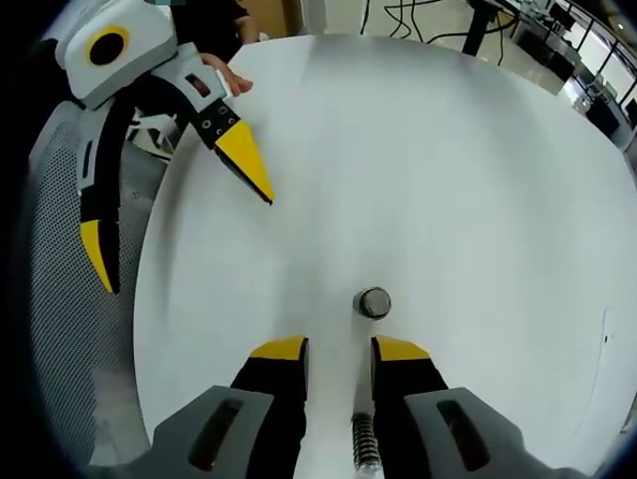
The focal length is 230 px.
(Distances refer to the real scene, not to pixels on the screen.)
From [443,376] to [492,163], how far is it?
0.670 feet

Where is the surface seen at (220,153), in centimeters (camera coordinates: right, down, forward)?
(-6.0, -5.2, 12.2)

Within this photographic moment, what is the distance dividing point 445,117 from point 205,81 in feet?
0.76

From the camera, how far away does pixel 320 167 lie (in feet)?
0.61

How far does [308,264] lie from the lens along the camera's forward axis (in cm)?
16.3

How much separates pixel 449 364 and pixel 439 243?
0.09 meters

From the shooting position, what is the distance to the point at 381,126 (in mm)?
195

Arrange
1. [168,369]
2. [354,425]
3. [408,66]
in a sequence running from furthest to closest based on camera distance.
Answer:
[408,66] > [168,369] > [354,425]

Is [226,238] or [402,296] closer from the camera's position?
[402,296]

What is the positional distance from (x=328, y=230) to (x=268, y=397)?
0.13m

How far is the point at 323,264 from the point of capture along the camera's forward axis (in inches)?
6.35

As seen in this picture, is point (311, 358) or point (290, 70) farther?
point (290, 70)

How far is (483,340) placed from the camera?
0.13 metres

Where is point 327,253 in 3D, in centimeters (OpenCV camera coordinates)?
(0.7, 1.0, 16.3)

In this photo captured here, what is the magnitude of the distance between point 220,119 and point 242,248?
97mm

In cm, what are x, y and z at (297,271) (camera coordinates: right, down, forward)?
(-1.5, 2.3, 16.2)

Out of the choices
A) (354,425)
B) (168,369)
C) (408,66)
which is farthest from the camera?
(408,66)

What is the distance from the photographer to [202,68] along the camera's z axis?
106mm

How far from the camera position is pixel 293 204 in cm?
17.8

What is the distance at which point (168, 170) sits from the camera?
8.28 inches

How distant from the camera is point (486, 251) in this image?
0.15 meters

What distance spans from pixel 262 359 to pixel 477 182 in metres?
0.22

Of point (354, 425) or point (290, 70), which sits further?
point (290, 70)
